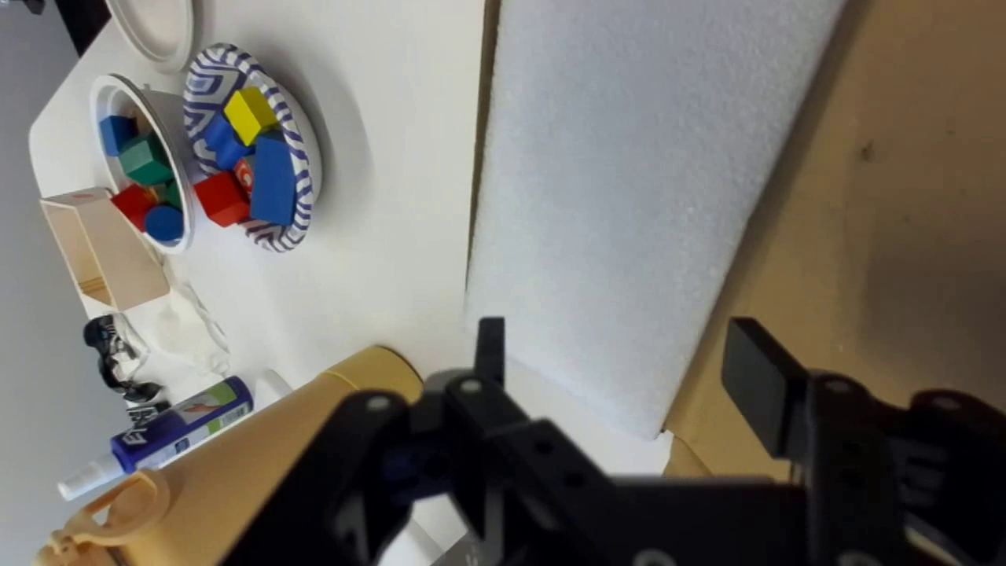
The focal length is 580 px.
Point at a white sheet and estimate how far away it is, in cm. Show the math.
Location: (621, 181)
Edge pixels: (490, 110), (747, 221)
Apparent size = √((747 − 490)² + (221 − 110)²) = 280 px
Physical size ≈ 12.0 cm
Depth = focal length × physical size ÷ apparent size = 580 × 12.0 ÷ 280 = 24.9 cm
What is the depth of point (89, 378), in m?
1.437
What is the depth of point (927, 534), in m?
0.114
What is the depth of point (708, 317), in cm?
24.4
